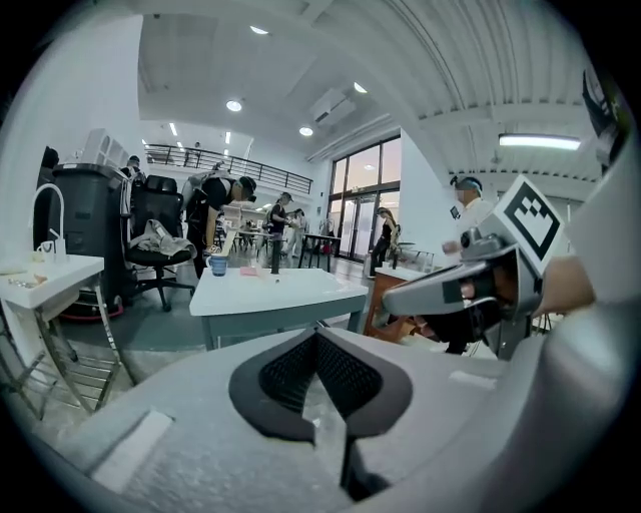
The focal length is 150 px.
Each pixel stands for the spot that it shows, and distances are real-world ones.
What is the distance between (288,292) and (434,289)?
0.522 meters

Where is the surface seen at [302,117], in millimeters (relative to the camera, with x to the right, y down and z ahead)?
(-630, -5271, 4614)

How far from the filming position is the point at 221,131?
14.405 feet

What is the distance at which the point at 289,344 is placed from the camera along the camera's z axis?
8.6 cm

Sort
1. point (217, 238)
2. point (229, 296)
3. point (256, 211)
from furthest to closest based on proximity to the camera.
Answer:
point (256, 211)
point (217, 238)
point (229, 296)

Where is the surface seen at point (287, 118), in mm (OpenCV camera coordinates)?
(-1221, -5298, 4642)

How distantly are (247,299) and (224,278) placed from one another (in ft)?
0.737

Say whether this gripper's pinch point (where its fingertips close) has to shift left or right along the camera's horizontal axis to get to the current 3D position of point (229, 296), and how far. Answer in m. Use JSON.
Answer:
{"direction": "left", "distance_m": 0.296}

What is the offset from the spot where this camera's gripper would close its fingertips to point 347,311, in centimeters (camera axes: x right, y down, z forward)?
(12.0, 20.8, 56.1)

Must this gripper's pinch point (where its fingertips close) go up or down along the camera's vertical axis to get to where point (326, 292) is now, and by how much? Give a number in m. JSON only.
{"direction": "down", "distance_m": 0.105}

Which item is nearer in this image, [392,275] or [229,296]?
[229,296]

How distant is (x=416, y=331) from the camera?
1.543 meters

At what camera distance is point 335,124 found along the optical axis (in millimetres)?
4898

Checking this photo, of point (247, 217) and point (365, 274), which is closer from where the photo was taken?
point (365, 274)

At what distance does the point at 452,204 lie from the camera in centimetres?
261.3

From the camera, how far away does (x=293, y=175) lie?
20.250 feet

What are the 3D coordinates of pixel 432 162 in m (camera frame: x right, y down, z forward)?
(2.055, -1.682, 2.130)

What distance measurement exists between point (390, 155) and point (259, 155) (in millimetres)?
4991

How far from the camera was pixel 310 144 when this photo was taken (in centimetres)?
595.4

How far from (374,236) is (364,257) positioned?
30.37 inches

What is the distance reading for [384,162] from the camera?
14.325 ft

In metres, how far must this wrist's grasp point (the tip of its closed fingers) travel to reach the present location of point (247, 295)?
0.450

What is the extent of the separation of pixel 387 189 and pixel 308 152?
4289 millimetres

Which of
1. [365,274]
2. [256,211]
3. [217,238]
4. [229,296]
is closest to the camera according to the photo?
[229,296]

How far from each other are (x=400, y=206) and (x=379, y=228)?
109.0 centimetres

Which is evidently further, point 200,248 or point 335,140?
point 335,140

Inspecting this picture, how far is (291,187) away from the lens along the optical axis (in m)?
6.248
